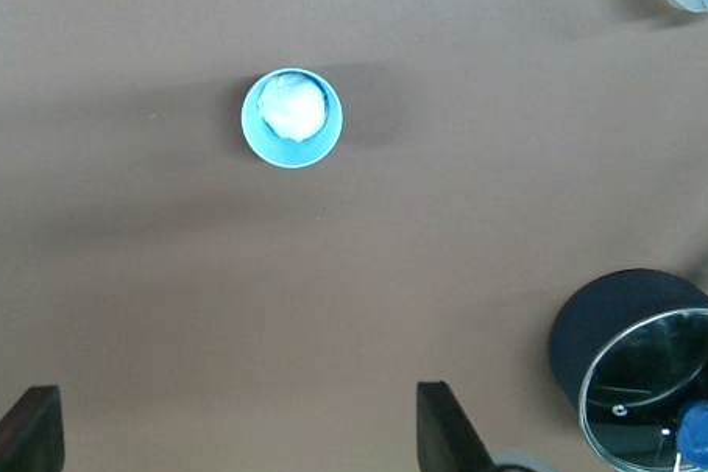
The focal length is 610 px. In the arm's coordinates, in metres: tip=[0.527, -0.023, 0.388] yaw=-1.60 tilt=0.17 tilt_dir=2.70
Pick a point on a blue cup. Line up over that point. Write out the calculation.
Blue cup: at (286, 153)
Spot straight below the gripper: (293, 126)
Offset right in the image ≈ -0.006 m
Offset up in the image ≈ -0.021 m
Image right, in the arm's axes = (cos(yaw), sin(yaw)) = (cos(-1.60), sin(-1.60)) = (-0.029, -1.000)
Image up, in the arm's axes = (-sin(yaw), cos(yaw)) = (1.000, -0.029)
Move = offset right * image right + offset up * image up = -0.006 * (-0.029, -1.000) + (-0.021) * (1.000, -0.029) = (-0.021, 0.007) m
New position = tip + move = (0.527, -0.023) + (-0.021, 0.007) = (0.506, -0.016) m
Distance to move = sqrt((-0.021)^2 + 0.007^2) = 0.022 m
Already lined up (within 0.02 m)? 0.022 >= 0.02, so no
